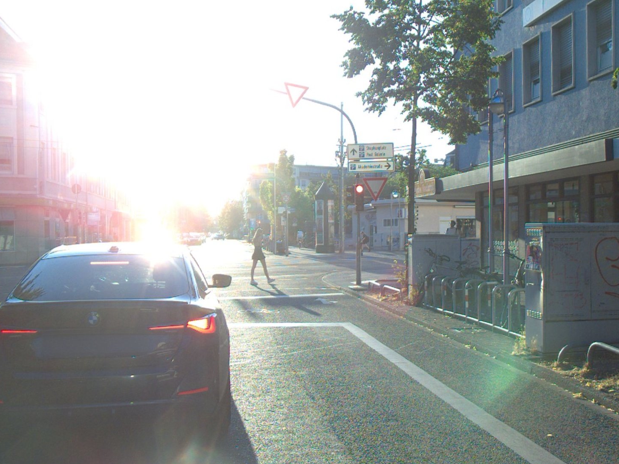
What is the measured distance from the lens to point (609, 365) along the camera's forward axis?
771cm

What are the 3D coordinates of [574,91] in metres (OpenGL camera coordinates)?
(6.79, 3.43, -17.37)

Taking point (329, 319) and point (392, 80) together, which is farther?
point (392, 80)

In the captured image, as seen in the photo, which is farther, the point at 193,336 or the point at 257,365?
the point at 257,365

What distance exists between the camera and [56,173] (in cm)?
4643

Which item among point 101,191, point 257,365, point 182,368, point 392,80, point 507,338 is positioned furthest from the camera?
point 101,191

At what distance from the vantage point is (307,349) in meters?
9.57

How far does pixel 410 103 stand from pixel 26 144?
1243 inches

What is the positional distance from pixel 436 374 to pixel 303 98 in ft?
49.5

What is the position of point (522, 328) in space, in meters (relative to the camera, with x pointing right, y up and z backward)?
(3.40, -1.47, -10.83)

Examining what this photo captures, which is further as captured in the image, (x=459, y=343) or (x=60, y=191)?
(x=60, y=191)

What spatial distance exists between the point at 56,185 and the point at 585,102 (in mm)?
37311

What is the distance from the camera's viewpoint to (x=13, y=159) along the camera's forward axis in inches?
1606

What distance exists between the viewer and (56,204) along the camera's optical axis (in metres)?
43.8

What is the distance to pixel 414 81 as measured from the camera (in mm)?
16213

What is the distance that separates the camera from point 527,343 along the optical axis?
363 inches

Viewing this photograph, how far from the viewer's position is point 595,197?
54.7 ft

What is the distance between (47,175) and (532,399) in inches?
1529

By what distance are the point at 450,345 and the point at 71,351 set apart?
656cm

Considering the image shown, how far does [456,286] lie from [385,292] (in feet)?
9.35

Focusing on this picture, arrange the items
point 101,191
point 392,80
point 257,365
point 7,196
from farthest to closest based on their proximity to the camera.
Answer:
point 101,191, point 7,196, point 392,80, point 257,365

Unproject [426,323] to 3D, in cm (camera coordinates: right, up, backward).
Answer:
(211, -158, -1234)

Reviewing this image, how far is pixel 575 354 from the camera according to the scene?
8.67 meters
